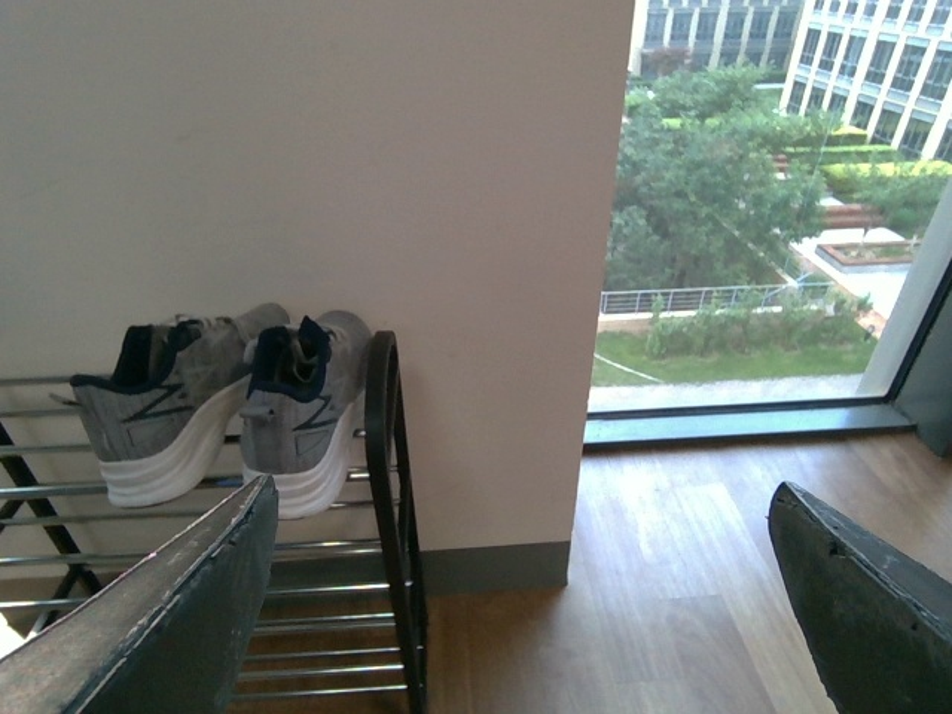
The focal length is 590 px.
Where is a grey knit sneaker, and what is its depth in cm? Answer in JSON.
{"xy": [156, 417], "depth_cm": 46.9}
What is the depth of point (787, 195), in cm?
103.3
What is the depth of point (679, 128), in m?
0.938
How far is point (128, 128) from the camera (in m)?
0.543
